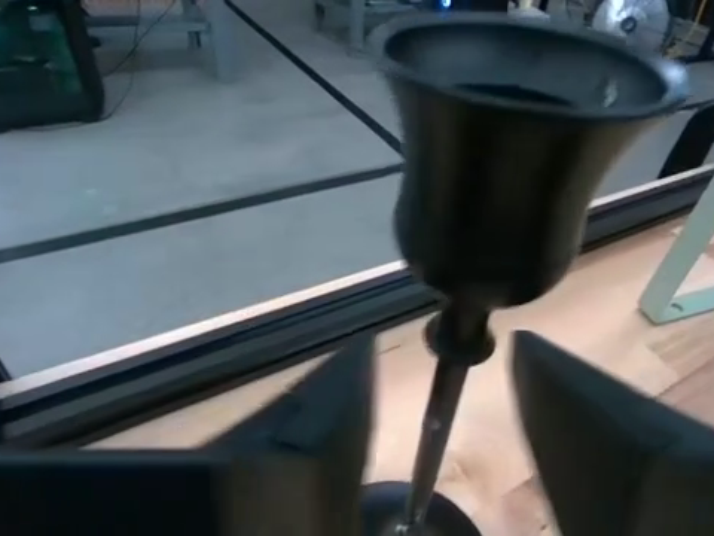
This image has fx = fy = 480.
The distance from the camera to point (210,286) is 1.43 m.
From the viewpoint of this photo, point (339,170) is 2.03 m away.
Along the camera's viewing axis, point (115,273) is 1.45 m out.
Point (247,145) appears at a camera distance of 2.13 m.
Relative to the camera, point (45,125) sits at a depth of 2.09 m.
